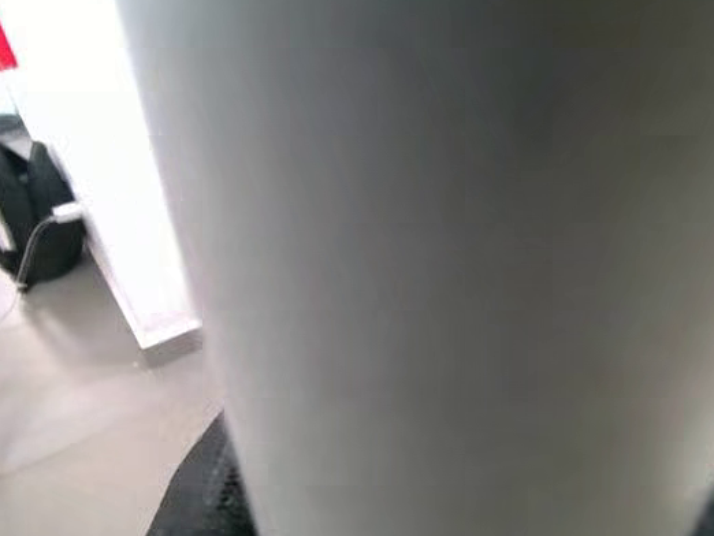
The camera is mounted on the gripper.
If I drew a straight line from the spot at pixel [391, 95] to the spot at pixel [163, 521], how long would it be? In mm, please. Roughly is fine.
I get 55 millimetres.
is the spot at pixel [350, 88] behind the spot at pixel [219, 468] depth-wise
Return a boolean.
False
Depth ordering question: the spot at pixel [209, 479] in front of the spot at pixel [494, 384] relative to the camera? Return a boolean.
False
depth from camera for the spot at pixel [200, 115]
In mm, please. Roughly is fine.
Looks like 42 millimetres.
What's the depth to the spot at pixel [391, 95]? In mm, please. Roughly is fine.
Close to 37 millimetres.
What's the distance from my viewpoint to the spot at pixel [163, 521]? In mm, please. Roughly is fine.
About 64 millimetres from the camera.
